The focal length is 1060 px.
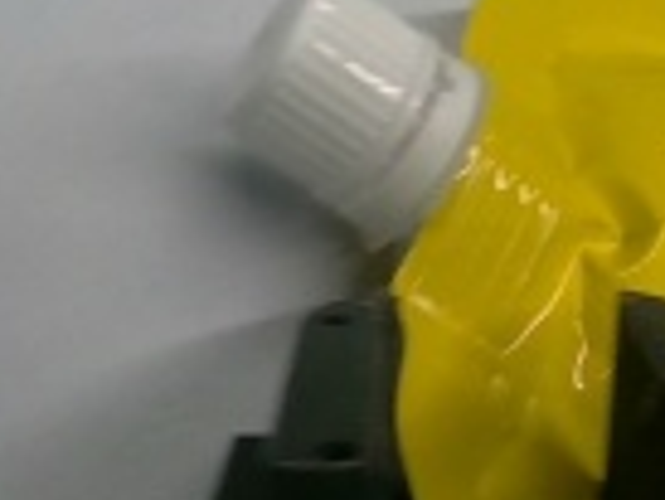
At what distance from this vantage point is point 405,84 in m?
0.098

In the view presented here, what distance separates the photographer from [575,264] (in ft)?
0.335

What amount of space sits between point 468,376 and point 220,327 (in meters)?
0.030

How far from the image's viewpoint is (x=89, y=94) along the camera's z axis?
121 mm

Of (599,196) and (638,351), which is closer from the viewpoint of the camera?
(638,351)

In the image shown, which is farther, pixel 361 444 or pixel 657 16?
pixel 657 16

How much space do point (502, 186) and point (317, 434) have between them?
0.129 feet

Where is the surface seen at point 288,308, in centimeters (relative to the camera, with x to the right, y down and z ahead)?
(-0.5, 0.7, 11.7)

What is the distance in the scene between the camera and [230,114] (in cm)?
11.5

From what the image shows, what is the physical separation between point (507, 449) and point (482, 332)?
0.038 feet

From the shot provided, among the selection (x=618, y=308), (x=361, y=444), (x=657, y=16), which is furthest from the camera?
(x=657, y=16)

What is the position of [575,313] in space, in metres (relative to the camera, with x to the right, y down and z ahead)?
(0.024, 0.006, 0.100)

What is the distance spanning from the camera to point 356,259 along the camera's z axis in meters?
0.123

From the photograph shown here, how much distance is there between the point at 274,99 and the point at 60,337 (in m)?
0.031

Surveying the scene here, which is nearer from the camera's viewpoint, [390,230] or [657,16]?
[390,230]

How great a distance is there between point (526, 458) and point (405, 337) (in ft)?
0.051

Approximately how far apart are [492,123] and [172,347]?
4.0cm

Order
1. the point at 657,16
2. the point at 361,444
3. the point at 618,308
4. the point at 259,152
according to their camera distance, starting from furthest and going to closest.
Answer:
the point at 657,16
the point at 259,152
the point at 618,308
the point at 361,444

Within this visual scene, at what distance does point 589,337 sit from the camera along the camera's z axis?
0.328ft

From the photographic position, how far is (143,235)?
11.5cm

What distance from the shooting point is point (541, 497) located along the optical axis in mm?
91

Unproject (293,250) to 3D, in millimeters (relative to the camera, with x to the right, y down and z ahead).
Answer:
(-4, 0, 121)

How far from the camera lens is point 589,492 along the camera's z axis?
9.3cm
